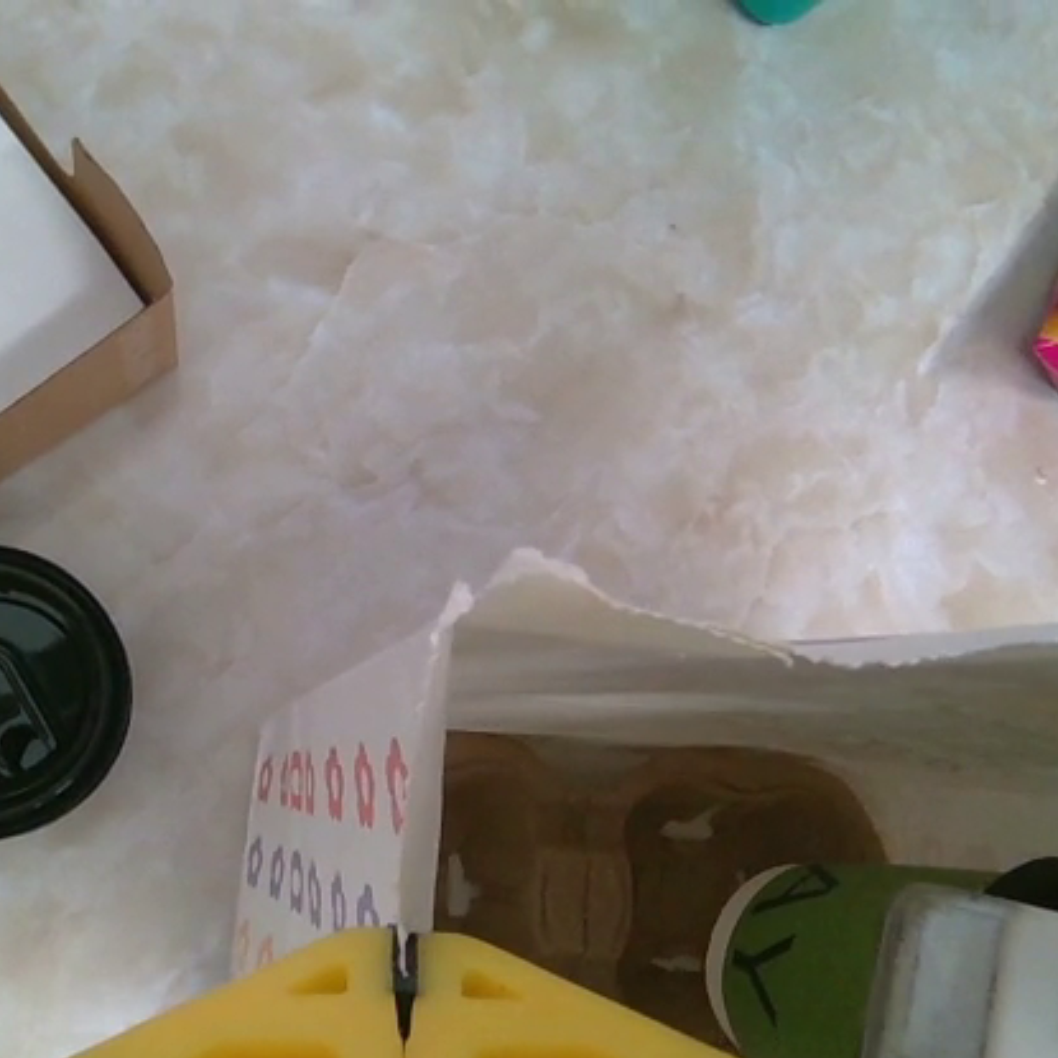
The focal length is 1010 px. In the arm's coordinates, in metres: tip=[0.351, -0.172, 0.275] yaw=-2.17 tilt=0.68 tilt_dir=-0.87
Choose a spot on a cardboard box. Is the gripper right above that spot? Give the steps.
Cardboard box: at (136, 355)
Spot straight below the gripper: (244, 865)
Offset right in the image ~ -0.044 m
Offset up in the image ~ 0.166 m
Image right, in the arm's axes = (cos(yaw), sin(yaw)) = (cos(-2.17), sin(-2.17)) = (-0.564, -0.826)
Image up, in the arm's axes = (-sin(yaw), cos(yaw)) = (0.826, -0.564)
Move = offset right * image right + offset up * image up = -0.044 * (-0.564, -0.826) + 0.166 * (0.826, -0.564) = (0.162, -0.057) m
New position = tip + move = (0.351, -0.172) + (0.162, -0.057) = (0.513, -0.229) m
Length of the move = sqrt(0.162**2 + (-0.057)**2) = 0.172 m
Lined up (within 0.02 m)? 0.172 >= 0.02, so no
